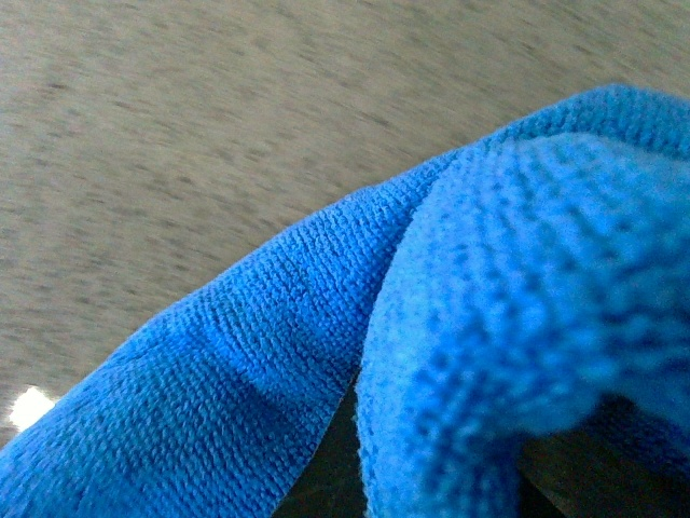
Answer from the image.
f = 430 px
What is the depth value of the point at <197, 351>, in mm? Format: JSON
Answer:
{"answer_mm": 93}
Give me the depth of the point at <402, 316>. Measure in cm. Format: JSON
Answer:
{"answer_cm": 7.1}
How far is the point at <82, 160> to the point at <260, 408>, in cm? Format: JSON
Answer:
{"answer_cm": 14.9}
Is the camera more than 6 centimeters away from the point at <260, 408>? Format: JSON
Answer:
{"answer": true}
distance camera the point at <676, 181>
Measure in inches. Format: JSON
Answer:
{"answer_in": 2.5}
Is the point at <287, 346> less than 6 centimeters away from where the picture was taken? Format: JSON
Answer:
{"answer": false}
